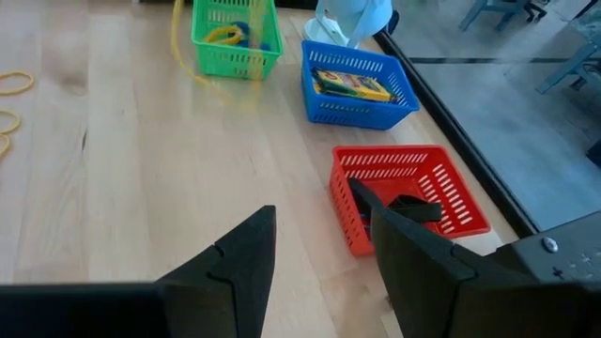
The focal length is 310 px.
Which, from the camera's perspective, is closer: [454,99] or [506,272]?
[506,272]

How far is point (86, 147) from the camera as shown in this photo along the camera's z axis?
30.8 centimetres

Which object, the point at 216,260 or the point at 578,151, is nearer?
the point at 216,260

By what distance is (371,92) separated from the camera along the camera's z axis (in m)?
0.417

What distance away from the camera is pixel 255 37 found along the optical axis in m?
0.468

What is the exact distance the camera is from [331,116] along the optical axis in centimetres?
40.8

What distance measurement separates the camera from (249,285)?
0.069 meters

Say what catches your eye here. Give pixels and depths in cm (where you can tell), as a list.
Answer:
- red basket (413, 192): 38.9 cm
- hanging strand (177, 27)

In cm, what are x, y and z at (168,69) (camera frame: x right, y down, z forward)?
(-17.2, -12.9, 40.1)

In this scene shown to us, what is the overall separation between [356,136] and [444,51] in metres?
2.603

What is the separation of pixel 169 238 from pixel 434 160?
311 millimetres

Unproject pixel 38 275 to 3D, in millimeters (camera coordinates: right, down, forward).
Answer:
(-204, 85, 237)

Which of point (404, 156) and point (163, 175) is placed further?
point (404, 156)

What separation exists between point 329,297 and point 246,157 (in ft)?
0.571

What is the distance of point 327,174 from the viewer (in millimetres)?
372

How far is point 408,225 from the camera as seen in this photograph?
8.7 centimetres

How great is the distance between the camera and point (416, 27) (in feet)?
8.771

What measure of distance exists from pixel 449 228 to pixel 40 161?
1.415 feet
